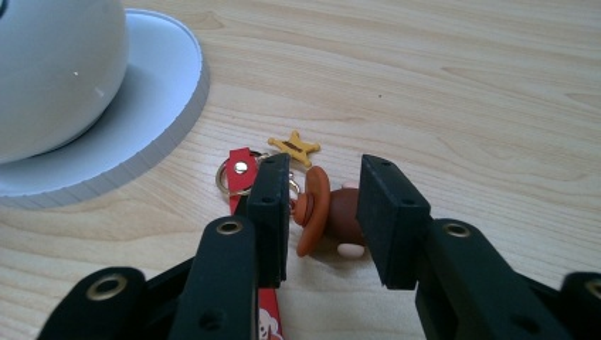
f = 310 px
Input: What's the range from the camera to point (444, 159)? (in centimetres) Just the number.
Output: 17.3
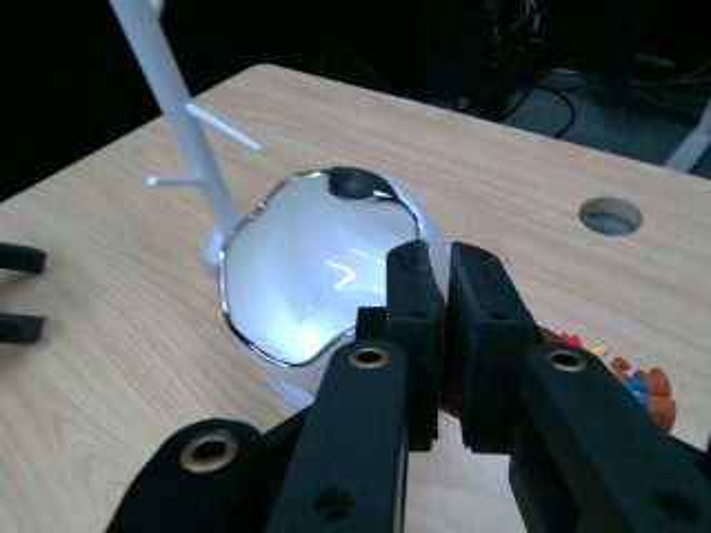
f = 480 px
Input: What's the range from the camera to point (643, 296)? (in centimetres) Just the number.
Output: 31.8
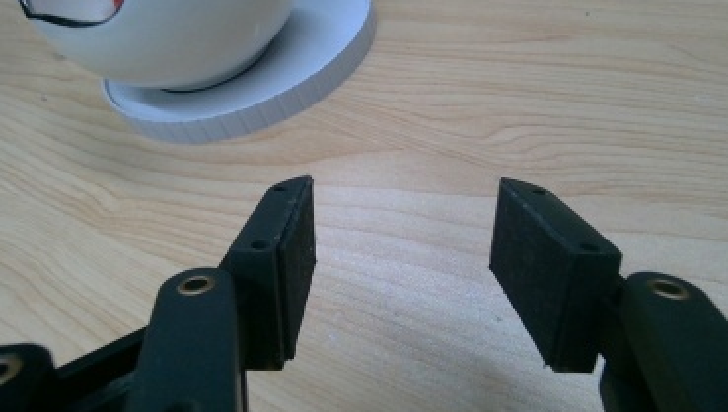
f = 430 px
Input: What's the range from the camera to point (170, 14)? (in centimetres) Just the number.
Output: 16.6
